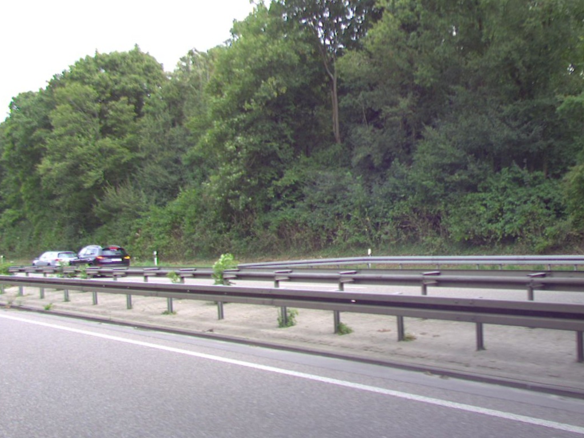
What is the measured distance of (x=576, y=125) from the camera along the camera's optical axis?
89.8 feet

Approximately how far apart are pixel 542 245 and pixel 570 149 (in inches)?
215

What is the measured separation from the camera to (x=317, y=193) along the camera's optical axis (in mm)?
36697

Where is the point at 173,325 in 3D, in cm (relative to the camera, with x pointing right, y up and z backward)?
(-231, -207, -1166)

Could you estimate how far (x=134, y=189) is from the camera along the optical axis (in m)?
56.3

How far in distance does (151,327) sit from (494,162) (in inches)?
856

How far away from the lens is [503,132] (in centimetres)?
2561

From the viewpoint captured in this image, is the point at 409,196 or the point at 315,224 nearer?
the point at 409,196

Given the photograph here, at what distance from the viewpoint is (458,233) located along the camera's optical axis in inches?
1037

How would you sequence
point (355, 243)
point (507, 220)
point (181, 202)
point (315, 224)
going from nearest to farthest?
point (507, 220) < point (355, 243) < point (315, 224) < point (181, 202)

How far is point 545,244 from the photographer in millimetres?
22895

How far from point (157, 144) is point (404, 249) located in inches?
1292

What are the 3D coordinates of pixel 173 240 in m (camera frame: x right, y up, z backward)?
(-9.09, -1.71, -46.37)

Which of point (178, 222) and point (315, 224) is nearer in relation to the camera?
point (315, 224)

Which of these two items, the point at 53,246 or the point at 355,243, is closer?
the point at 355,243

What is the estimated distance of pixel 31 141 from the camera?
66.6 metres

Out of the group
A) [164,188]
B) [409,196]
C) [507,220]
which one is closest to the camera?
[507,220]

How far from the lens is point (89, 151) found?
5710 cm

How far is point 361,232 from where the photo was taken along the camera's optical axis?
104ft

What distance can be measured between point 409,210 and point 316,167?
38.0 ft

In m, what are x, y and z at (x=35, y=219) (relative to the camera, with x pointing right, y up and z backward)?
(-28.60, -0.16, -69.15)

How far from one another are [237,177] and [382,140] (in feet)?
31.3

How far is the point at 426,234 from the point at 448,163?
3.90 meters
